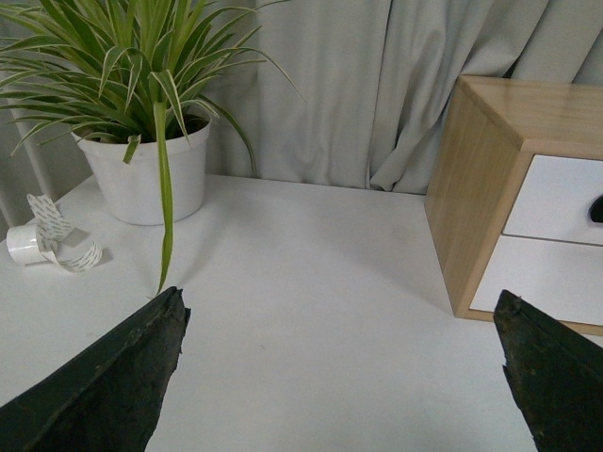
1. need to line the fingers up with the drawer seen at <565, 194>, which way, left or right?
Easy: right.
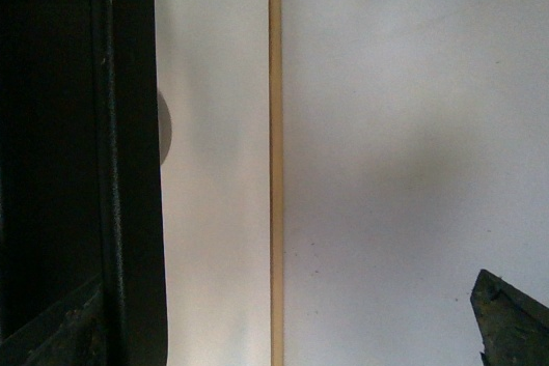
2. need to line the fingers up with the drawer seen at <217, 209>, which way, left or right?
Easy: left.
